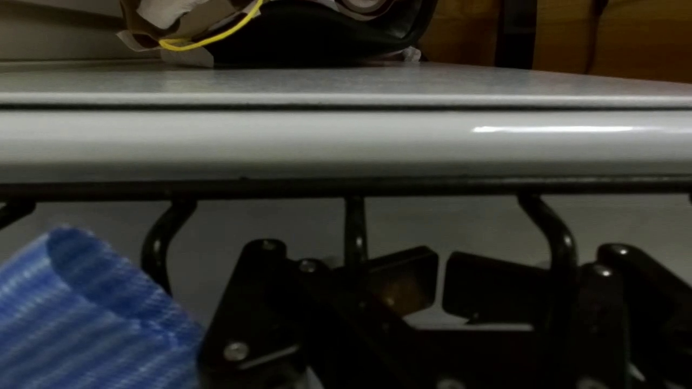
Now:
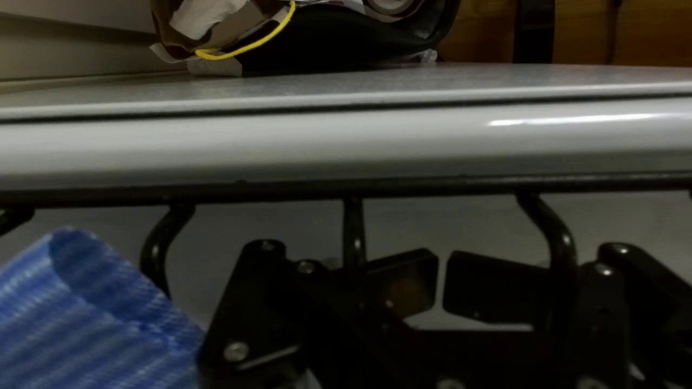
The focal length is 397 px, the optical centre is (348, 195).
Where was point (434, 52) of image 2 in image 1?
[418, 51]
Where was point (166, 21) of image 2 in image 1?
[133, 9]
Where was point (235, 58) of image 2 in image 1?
[206, 49]
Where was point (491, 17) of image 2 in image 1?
[476, 18]
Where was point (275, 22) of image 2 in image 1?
[244, 14]
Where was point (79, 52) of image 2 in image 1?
[49, 35]
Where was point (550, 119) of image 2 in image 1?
[474, 128]
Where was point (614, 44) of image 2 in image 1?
[595, 51]
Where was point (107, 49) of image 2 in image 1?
[81, 33]
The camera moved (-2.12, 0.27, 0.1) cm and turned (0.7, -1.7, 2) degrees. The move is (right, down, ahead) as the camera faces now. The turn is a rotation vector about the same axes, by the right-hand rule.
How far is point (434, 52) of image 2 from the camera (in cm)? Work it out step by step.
In image 1: (418, 51)
Lens distortion: small
With the camera's turn undone = (418, 51) rotated by (-0.7, 1.7, -2) degrees = (425, 53)
Disparity in x = 425 - 434 = -9 px, too small to triangulate
Depth by eye ≈ 93.7 cm
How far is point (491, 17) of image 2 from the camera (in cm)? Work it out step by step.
In image 1: (476, 18)
Lens distortion: small
With the camera's turn undone = (476, 18) rotated by (-0.7, 1.7, -2) degrees = (482, 18)
Disparity in x = 482 - 491 = -9 px, too small to triangulate
Depth by eye ≈ 93.6 cm
